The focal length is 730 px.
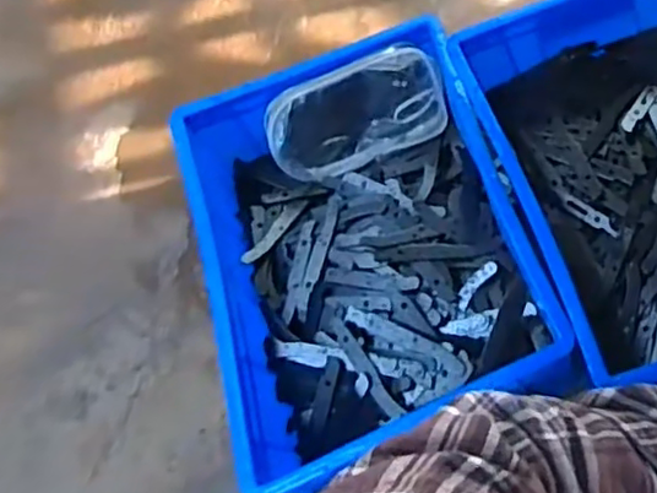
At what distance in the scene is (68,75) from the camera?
6.269 ft

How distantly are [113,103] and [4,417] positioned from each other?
71.1cm

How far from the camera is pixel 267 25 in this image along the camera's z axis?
71.05 inches

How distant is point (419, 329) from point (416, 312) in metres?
0.017

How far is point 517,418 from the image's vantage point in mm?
356

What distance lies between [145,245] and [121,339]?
217mm

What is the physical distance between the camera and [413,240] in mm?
749

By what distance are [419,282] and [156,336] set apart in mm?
1010

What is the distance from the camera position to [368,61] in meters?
0.778

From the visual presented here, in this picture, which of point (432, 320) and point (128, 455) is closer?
point (432, 320)

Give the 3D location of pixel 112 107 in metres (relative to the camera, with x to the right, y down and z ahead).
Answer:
(-0.485, -0.330, 1.865)

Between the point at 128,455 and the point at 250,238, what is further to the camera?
the point at 128,455

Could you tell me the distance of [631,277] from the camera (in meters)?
0.657

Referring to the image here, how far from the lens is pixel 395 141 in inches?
32.79

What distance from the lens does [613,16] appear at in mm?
729

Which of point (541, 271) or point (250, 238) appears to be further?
point (250, 238)

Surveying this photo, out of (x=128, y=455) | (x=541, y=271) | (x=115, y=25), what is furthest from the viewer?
(x=115, y=25)

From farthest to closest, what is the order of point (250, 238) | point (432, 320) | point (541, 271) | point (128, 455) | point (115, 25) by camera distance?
1. point (115, 25)
2. point (128, 455)
3. point (250, 238)
4. point (432, 320)
5. point (541, 271)

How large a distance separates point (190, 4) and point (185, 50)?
0.137 meters

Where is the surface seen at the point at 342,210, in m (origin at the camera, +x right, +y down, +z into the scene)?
(0.018, -0.038, 0.781)

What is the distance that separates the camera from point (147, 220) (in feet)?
5.712

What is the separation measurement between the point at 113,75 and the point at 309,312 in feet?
4.348

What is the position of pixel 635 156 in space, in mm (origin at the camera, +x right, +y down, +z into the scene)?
(313, -91, 701)
